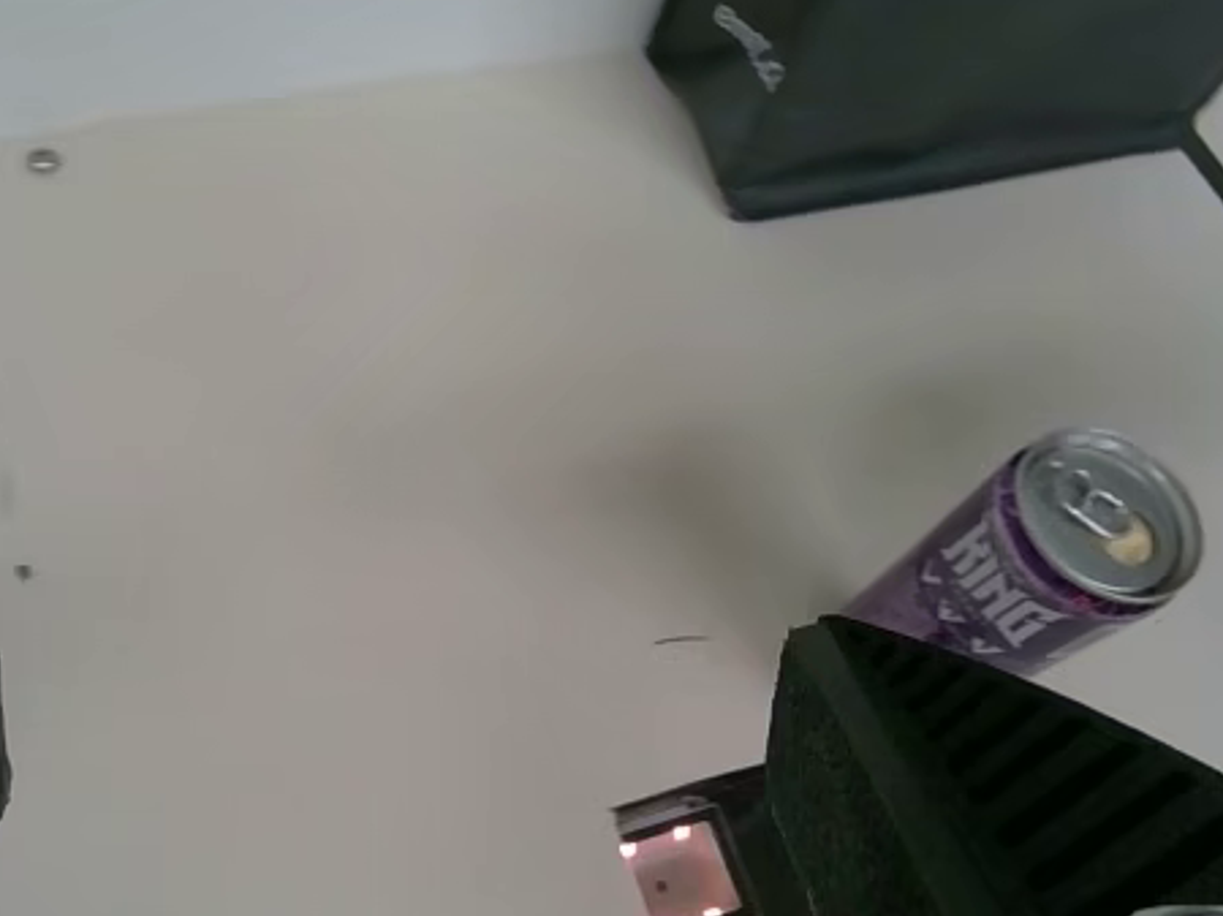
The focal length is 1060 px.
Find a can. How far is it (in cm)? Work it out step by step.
Location: (1036, 558)
Opposite edges: (967, 495), (1097, 638)
Span in pixels = sqrt((1097 - 967)^2 + (638 - 495)^2) = 193 px
Real span: about 5.3 cm
Distance = focal length * real span / span in pixels = 1060 * 5.3 / 193 = 29.1 cm
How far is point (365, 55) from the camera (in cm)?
50.6
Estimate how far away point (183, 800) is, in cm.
37.7
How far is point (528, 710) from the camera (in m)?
0.405
